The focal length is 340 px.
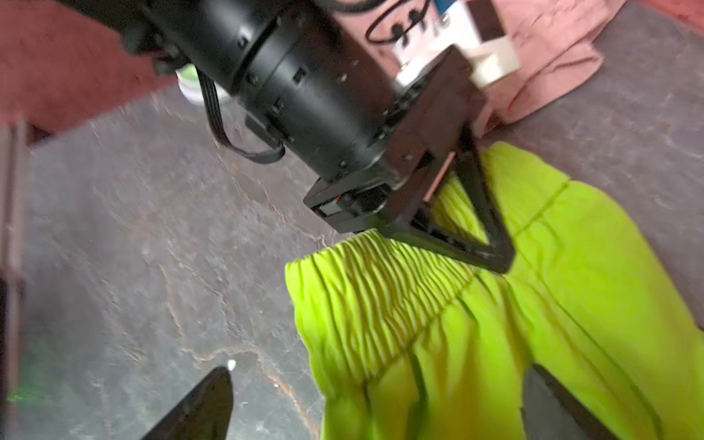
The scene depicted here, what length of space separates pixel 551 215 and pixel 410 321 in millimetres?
95

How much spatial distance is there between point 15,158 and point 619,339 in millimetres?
579

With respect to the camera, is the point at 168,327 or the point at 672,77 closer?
the point at 168,327

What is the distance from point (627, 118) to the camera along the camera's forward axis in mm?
303

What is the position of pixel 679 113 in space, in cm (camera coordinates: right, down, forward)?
(30.8, -9.3, 29.6)

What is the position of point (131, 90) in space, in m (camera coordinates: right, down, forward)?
(-0.284, -0.159, 0.452)

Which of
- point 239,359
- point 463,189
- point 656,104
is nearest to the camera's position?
point 463,189

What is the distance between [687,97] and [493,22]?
27.4cm

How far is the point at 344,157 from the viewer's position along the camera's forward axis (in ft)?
0.466

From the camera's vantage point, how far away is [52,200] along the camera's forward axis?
0.370 metres

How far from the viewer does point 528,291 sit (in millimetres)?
172

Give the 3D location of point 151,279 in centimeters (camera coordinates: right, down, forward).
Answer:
(-17.0, 4.6, 30.8)

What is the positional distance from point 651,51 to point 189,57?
0.448 metres

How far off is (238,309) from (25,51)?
1.274ft

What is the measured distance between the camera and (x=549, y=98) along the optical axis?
32.0 cm

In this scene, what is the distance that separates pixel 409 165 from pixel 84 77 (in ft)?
1.628

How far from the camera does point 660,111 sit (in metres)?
0.300

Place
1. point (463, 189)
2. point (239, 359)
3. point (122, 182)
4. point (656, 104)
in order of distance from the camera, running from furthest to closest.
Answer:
point (122, 182) → point (656, 104) → point (239, 359) → point (463, 189)

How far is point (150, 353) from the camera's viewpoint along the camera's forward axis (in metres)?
0.278

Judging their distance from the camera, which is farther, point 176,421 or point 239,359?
point 239,359

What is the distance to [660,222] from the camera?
255mm

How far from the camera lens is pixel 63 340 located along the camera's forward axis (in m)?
0.296

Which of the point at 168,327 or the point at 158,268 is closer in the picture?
the point at 168,327
